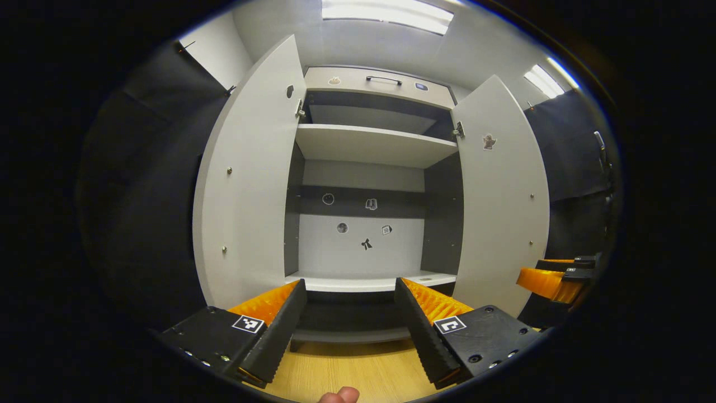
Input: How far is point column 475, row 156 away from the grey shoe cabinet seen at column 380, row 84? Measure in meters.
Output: Taking depth into account, point column 475, row 156 and the grey shoe cabinet seen at column 380, row 84 are 0.339 meters apart.
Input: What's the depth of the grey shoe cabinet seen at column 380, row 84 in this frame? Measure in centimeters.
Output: The depth of the grey shoe cabinet seen at column 380, row 84 is 39.8 centimeters.
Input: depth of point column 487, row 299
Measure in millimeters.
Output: From the lens, point column 487, row 299 is about 253 millimeters away.
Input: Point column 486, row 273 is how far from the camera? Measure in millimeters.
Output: Point column 486, row 273 sits 282 millimeters from the camera.
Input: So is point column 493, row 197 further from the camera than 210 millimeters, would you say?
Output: Yep.
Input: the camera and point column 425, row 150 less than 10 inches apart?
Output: Nope.
